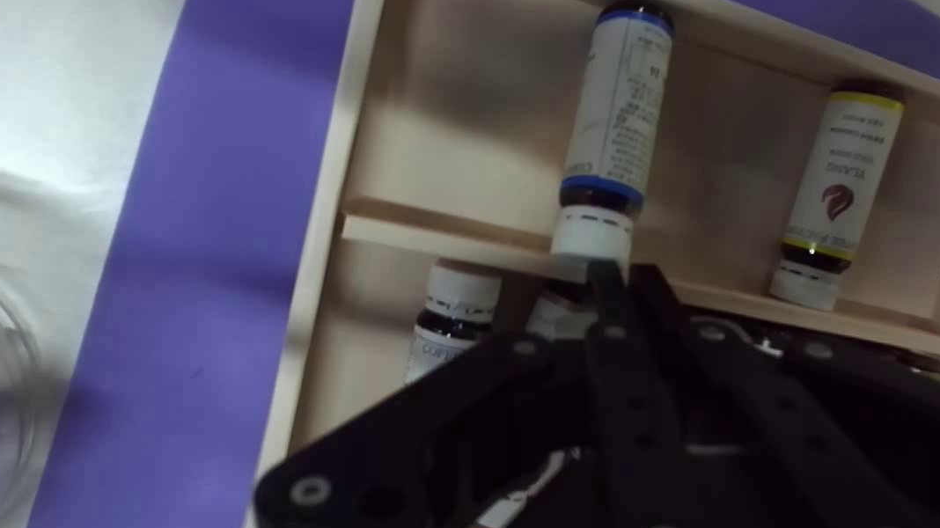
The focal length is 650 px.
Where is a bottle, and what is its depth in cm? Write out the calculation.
Pixel: (861, 119)
Endpoints: (799, 303), (873, 81)
Span in the image = √((873 − 799)² + (303 − 81)²) = 234 px
Physical span ≈ 8.0 cm
Depth = focal length × physical span / span in the image = 650 × 8.0 / 234 = 22.2 cm
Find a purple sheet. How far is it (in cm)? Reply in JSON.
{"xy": [152, 458], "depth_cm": 19.1}
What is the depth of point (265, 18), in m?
0.183
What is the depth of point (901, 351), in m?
0.240
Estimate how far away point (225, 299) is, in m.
0.191
